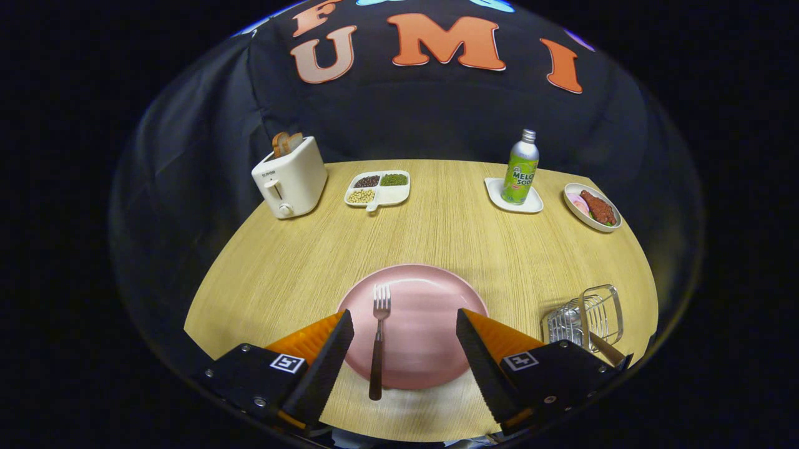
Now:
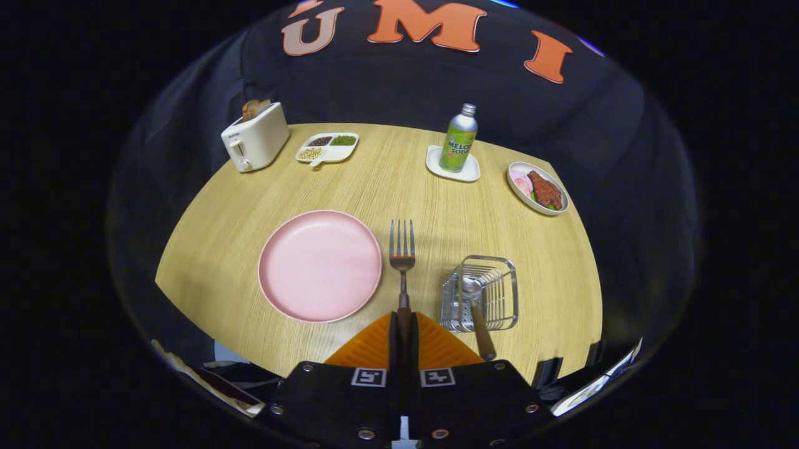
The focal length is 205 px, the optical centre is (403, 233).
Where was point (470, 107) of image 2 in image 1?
[531, 133]
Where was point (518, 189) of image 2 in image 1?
[579, 212]
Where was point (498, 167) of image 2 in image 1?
[552, 192]
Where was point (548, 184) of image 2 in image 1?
[600, 201]
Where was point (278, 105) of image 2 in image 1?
[312, 139]
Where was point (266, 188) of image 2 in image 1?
[316, 237]
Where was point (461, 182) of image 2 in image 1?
[529, 214]
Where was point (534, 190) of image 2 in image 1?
[591, 210]
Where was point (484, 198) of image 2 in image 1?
[553, 227]
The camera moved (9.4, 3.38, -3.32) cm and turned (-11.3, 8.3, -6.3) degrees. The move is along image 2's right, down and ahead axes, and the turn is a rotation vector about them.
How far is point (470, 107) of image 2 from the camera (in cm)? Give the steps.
Match in image 1: (531, 133)
Lens distortion: too large to triangulate
Depth by eye ≈ 31.1 cm
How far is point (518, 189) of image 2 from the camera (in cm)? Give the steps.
Match in image 1: (579, 212)
Lens distortion: too large to triangulate
Depth by eye ≈ 41.1 cm
